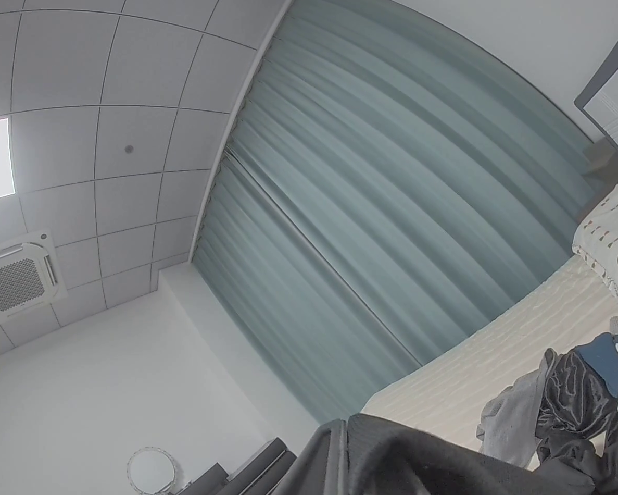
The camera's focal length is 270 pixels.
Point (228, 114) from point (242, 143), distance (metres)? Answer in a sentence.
The Euclidean distance from point (228, 114) to point (242, 143) measures 0.29 m.

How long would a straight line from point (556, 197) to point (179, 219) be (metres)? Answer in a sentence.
Point (556, 197) and point (179, 219) sit about 3.23 m from each other.

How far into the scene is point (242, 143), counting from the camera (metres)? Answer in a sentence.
The estimated depth of point (242, 143) from the camera is 2.40 m.

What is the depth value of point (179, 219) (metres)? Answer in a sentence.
The scene depth at point (179, 219) is 2.86 m.

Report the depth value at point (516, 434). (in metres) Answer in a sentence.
From the lens, point (516, 434) is about 0.34 m away.

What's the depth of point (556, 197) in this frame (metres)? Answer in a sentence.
The picture puts point (556, 197) at a depth of 1.03 m.

